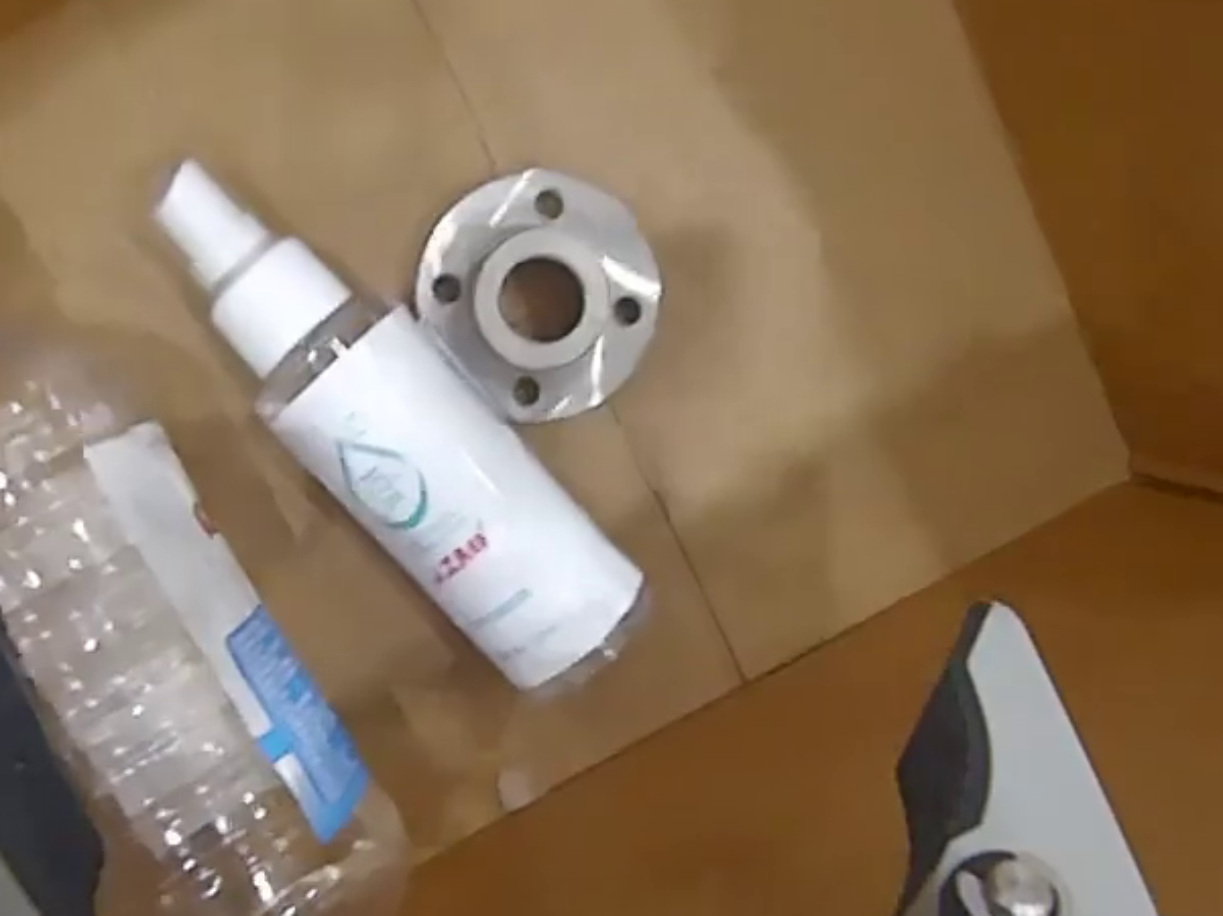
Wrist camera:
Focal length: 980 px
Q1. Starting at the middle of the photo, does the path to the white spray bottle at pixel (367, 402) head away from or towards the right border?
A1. Away from

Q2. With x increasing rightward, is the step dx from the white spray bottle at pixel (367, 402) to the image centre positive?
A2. Yes

